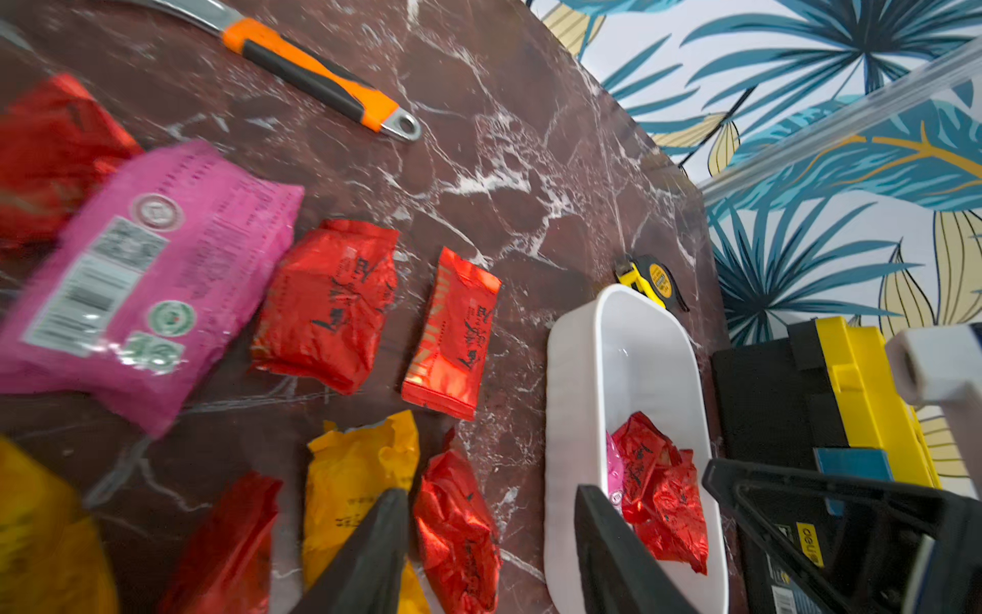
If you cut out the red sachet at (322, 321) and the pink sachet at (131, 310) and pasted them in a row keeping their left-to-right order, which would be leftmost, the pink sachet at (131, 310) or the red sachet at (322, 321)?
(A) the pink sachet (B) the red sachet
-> (A)
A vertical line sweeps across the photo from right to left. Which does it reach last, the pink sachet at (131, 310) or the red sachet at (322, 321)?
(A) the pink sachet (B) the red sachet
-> (A)
